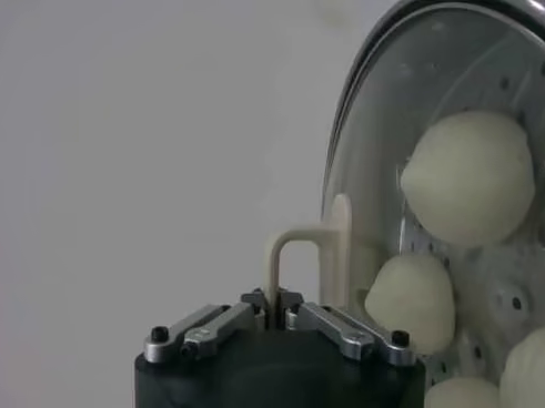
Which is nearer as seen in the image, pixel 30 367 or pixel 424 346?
pixel 424 346

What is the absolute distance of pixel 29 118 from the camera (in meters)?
0.503

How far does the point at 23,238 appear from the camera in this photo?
0.510m

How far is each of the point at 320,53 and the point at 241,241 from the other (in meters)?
0.299

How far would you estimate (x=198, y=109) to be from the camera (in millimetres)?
523

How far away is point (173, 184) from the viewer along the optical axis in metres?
0.534

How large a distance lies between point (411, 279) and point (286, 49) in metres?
0.387

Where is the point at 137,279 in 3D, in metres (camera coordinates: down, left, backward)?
(0.112, 0.201, -0.530)

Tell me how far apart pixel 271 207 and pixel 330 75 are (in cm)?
21.2

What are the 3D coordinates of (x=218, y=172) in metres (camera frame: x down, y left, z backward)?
(-0.047, 0.081, -0.537)

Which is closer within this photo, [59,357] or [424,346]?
[424,346]

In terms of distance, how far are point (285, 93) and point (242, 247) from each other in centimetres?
23.4

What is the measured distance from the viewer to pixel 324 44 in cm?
54.0

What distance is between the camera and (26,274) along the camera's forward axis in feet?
1.680

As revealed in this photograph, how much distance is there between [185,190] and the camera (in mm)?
536

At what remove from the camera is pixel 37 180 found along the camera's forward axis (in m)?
0.507

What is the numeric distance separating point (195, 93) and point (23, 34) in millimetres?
257

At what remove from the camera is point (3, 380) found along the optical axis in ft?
1.671

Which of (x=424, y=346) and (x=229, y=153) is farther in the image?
(x=229, y=153)

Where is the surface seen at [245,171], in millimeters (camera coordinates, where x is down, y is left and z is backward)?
(-48, 40, -538)

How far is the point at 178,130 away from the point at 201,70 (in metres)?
0.092
